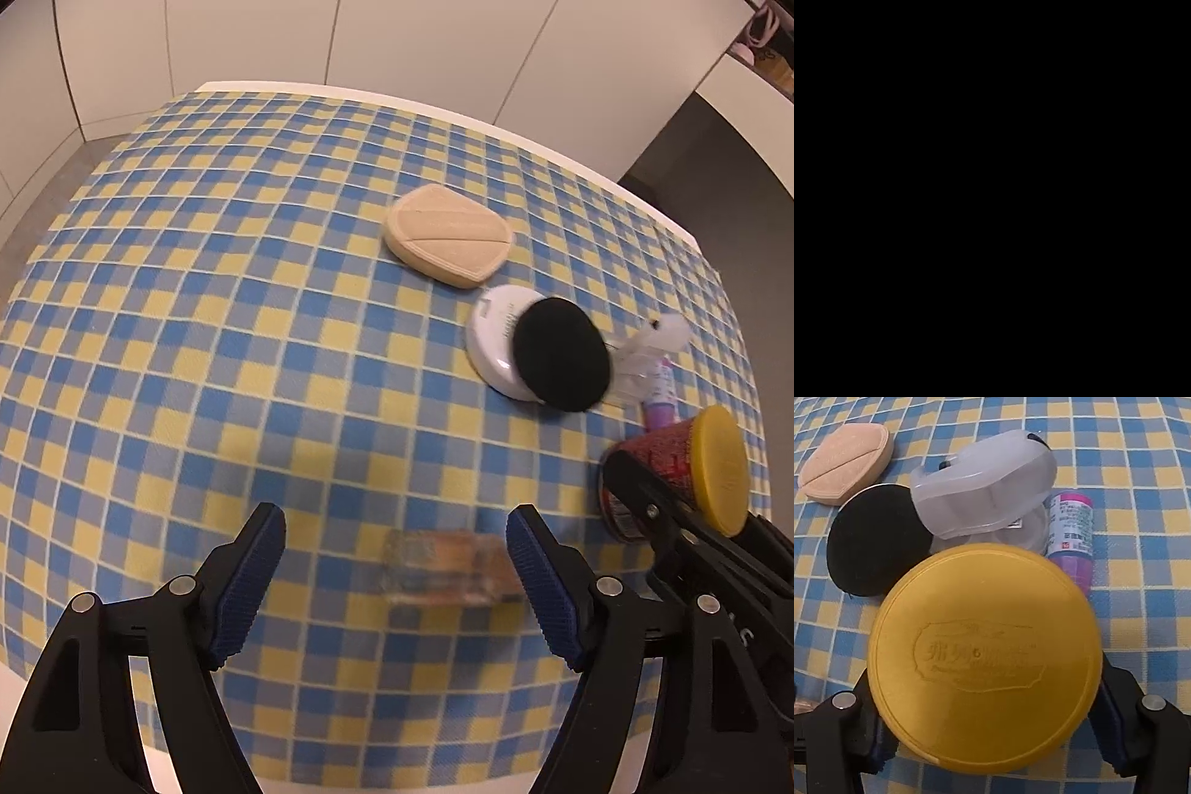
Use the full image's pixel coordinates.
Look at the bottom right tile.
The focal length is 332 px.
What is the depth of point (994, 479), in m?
0.10
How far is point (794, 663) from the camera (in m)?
0.14
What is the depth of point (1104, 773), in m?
0.10
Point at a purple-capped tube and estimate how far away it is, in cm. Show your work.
Location: (1071, 538)
Endpoints: (1047, 543), (1092, 543)
Span in pixels = 1092 − 1047 = 45 px
True span ≈ 1.9 cm
Distance = focal length × true span ÷ span in pixels = 332 × 1.9 ÷ 45 = 14.0 cm
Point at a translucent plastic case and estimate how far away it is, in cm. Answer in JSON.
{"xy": [986, 490], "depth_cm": 10.6}
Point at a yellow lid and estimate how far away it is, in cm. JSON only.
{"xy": [986, 657], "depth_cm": 7.8}
